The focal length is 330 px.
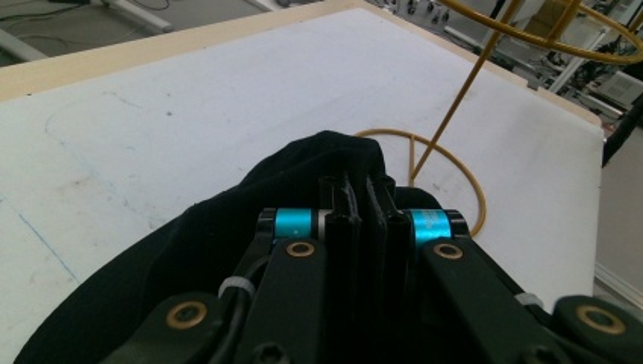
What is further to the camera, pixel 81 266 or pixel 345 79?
pixel 345 79

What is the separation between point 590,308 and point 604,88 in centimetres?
311.9

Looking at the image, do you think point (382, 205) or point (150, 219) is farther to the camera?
point (150, 219)

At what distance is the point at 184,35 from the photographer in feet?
1.49

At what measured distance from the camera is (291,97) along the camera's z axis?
397mm

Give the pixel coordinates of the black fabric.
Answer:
(319, 160)

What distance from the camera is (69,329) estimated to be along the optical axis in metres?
0.14

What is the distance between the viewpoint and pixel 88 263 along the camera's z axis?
0.694 ft

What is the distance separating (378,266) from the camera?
0.08m

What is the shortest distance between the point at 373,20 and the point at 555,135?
394 mm

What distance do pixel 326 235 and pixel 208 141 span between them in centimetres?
26.1

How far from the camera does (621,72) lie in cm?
229.2

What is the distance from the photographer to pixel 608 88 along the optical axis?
7.677ft

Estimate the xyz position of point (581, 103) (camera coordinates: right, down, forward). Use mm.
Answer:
(1839, -552, 2309)

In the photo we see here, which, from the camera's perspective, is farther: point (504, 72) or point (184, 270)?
point (504, 72)

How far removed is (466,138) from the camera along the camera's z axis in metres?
0.42

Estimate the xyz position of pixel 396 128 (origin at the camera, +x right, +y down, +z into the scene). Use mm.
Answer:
(91, -66, 402)

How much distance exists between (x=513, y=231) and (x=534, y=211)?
0.05 m
